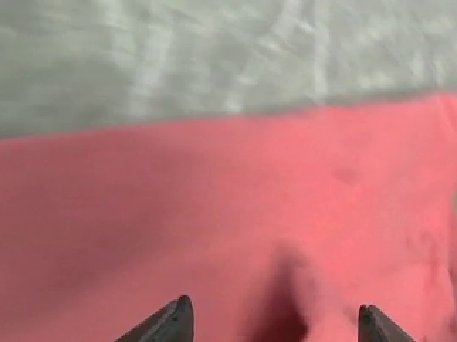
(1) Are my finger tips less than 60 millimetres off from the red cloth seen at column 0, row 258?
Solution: no
